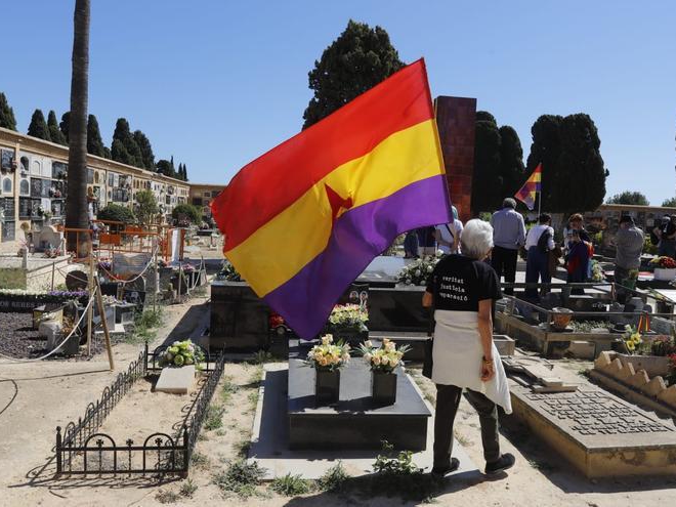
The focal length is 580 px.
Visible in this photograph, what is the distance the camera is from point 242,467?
194 inches

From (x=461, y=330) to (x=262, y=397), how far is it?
3.14 meters

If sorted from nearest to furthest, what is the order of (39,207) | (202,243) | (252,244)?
1. (252,244)
2. (39,207)
3. (202,243)

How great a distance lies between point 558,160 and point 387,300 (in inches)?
1589

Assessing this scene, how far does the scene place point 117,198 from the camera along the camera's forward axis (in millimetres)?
44147

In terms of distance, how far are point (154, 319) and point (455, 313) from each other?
27.9 feet

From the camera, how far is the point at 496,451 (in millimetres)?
4734

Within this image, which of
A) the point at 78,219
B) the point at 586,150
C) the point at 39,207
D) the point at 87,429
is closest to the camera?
the point at 87,429

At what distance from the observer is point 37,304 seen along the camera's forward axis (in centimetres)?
1204

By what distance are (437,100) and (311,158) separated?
14384 mm

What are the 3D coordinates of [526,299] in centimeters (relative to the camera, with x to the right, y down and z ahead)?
(364, 89, 1119)

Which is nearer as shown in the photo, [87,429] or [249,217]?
[249,217]

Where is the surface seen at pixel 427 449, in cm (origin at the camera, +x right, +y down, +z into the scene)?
(84, 182, 543)

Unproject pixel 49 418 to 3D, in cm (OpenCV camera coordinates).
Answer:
(-297, 170, 607)

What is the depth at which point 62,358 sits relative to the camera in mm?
8786

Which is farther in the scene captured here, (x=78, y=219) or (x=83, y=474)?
(x=78, y=219)

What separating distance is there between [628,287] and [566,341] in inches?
128

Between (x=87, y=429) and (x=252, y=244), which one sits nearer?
(x=252, y=244)

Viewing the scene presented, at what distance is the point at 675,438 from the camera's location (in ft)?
16.5

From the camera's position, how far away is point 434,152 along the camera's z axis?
455 cm

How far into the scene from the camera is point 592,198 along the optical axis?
44.8 m

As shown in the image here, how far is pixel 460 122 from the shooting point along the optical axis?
59.6ft

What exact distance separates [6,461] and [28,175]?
27.2 metres
